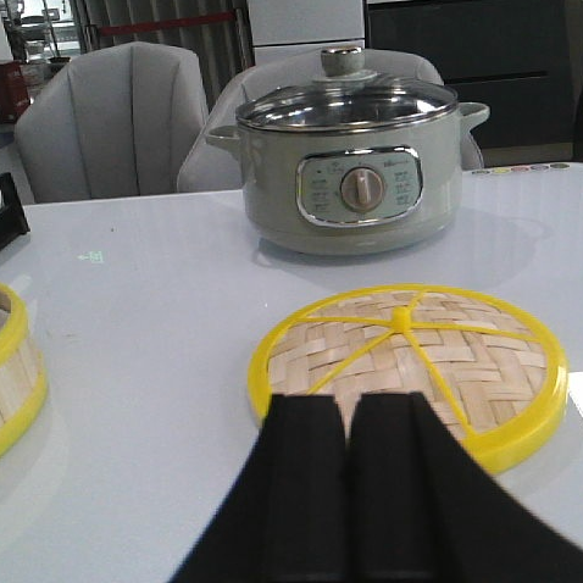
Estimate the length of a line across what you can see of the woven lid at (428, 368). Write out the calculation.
Actual size ≈ 21.8 cm
Opposite edges: (272, 331), (565, 401)
Size in the image = √((565 - 272)² + (401 - 331)²) = 301 px
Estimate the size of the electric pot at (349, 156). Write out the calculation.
Actual size ≈ 26.6 cm
Opposite edges: (236, 109), (455, 208)
Size in the image = √((455 - 236)² + (208 - 109)²) = 240 px
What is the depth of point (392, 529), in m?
0.081
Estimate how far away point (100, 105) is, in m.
1.549
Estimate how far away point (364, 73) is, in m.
0.640
